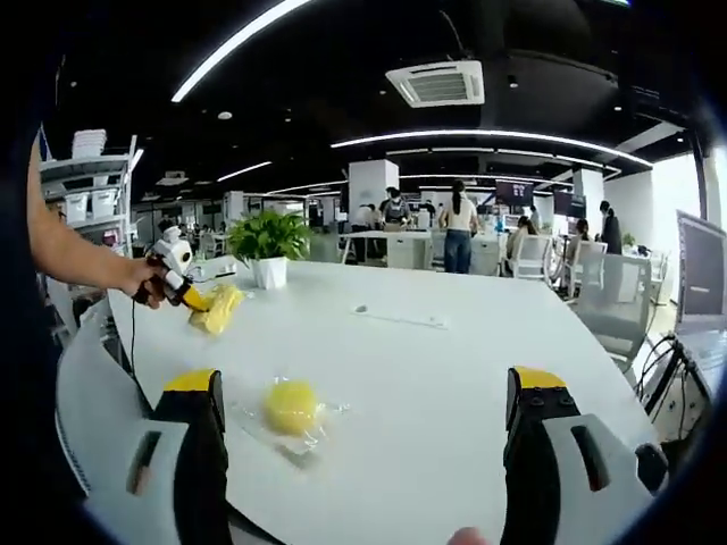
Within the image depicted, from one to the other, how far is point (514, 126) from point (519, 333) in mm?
3504

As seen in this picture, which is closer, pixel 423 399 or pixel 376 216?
pixel 423 399

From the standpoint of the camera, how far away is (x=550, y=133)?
232.8 cm

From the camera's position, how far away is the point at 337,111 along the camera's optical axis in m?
2.92

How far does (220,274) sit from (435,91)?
2.50m

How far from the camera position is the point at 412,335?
21.82 inches

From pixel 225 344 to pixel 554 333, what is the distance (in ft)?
2.72

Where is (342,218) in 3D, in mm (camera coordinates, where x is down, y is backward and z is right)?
(-1204, -5645, -550)

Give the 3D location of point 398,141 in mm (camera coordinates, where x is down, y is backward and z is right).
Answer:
(-2549, -4288, 652)

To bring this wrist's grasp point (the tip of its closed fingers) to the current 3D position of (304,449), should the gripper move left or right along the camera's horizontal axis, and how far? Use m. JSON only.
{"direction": "left", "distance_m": 0.083}

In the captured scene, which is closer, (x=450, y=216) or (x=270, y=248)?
(x=270, y=248)

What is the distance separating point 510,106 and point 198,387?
3.42 m

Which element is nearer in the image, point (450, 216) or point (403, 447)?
point (403, 447)

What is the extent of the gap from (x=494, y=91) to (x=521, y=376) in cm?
304.2

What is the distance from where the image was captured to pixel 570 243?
7.009 ft

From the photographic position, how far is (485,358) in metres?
0.42

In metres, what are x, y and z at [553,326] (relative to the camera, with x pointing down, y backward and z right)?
(0.163, -0.508, 0.530)

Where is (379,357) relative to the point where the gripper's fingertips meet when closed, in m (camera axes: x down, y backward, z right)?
(0.124, -0.335, 0.018)

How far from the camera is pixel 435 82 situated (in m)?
1.71

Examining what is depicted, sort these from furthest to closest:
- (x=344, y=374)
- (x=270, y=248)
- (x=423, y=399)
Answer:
(x=270, y=248) → (x=344, y=374) → (x=423, y=399)

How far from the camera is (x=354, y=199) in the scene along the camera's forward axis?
211.93 inches

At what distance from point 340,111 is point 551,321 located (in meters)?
3.51

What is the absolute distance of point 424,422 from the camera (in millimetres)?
276

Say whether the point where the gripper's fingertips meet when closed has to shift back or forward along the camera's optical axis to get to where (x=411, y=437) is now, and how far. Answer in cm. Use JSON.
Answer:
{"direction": "forward", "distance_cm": 12.4}

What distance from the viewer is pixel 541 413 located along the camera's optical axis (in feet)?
0.19

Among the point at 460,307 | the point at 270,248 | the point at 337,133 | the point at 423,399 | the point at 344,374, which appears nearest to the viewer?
the point at 423,399

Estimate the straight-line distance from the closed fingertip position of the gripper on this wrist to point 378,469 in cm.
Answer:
19.0
